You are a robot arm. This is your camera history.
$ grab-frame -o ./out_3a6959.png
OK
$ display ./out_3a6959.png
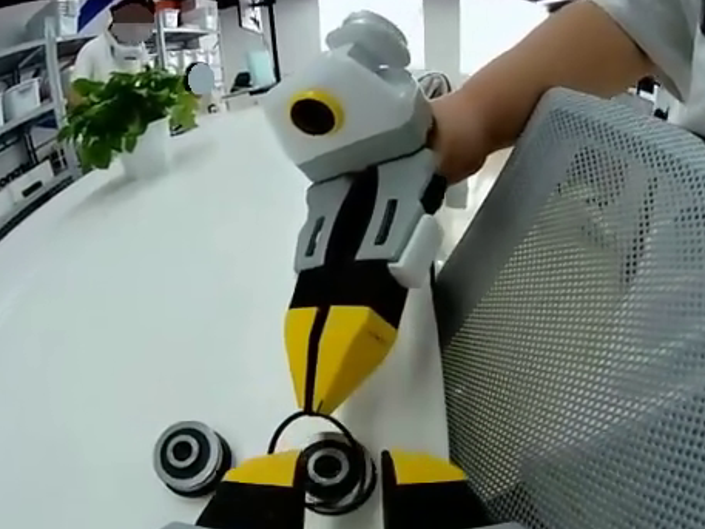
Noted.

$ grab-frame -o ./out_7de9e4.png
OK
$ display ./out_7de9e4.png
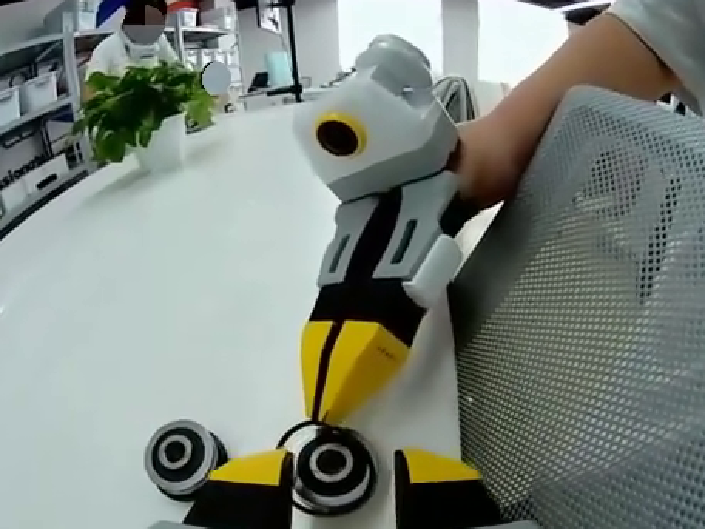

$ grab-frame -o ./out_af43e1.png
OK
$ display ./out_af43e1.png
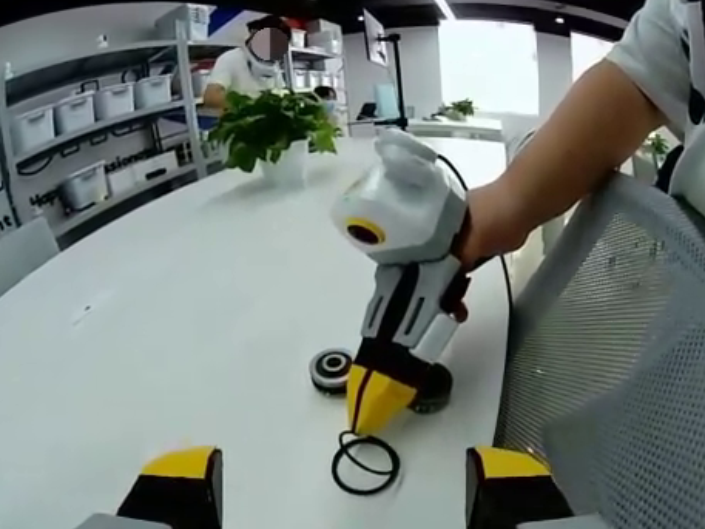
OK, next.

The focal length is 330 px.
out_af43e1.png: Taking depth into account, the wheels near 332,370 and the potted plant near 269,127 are 29.6 in apart.
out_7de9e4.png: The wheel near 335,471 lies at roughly 4.7 in from the camera.
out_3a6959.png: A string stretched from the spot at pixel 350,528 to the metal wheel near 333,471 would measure 1.3 in.
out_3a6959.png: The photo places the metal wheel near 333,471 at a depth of 5.1 in.
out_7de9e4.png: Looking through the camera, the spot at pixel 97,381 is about 7.0 in away.
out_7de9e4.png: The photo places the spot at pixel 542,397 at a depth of 5.8 in.
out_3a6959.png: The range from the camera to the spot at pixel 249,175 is 21.2 in.
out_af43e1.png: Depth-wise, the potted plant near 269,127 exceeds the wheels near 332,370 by 22.0 in.
